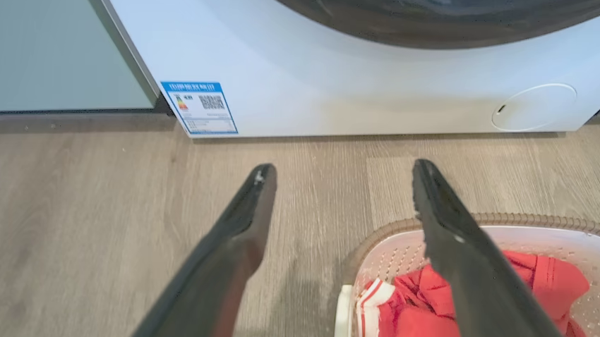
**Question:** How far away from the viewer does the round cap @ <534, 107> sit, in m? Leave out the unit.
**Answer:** 0.429

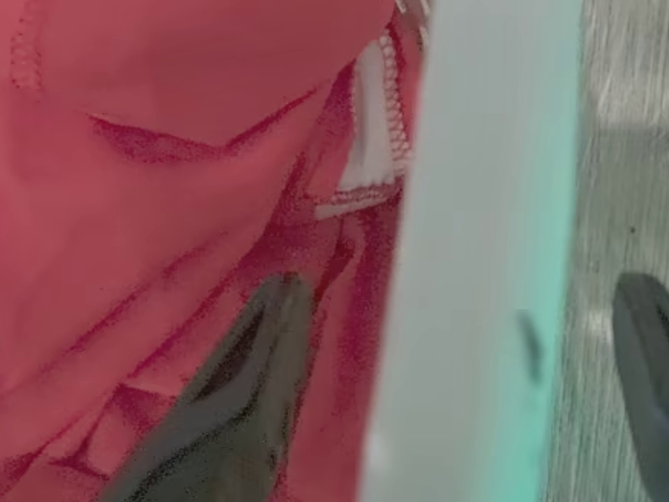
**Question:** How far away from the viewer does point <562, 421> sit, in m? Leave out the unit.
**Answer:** 0.215

